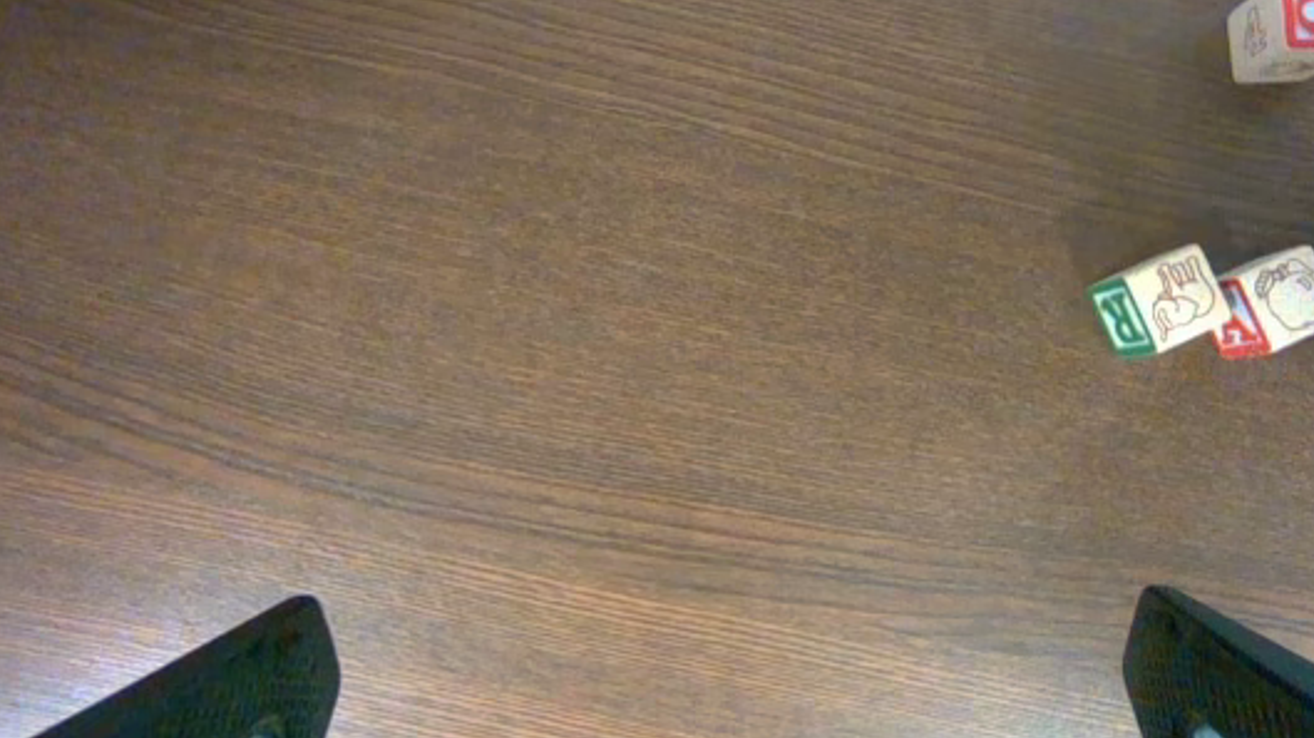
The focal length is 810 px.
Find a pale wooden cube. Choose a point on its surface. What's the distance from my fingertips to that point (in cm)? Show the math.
Where the fingertips would meet: pixel (728, 637), depth: about 9.5 cm
Pale wooden cube: pixel (1277, 291), depth: about 28.5 cm
Forward = object depth - fingertip depth = 28.5 - 9.5 = 19.0 cm
Right of the fingertips: about 19.4 cm
Down from the fingertips: about -5.5 cm
Total distance = sqrt(forward^2 + right^2 + down^2) = sqrt(19.0^2 + 19.4^2 + (-5.5)^2) = 27.7 cm
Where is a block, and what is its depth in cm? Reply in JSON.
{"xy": [1295, 28], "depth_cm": 29.4}
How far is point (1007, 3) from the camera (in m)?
0.32
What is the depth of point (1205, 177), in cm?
32.0
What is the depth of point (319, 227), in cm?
30.6
